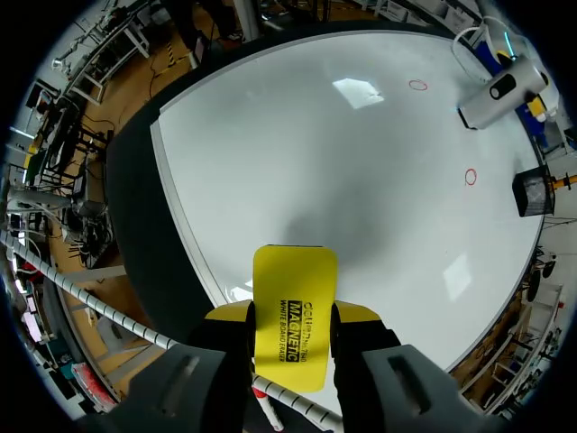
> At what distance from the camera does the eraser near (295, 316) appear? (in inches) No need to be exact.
4
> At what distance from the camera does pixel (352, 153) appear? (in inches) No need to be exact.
7
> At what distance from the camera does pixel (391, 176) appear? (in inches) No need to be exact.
7
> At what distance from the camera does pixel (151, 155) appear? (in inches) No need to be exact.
8
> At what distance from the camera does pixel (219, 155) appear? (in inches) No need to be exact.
7
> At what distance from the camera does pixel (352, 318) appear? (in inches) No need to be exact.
3
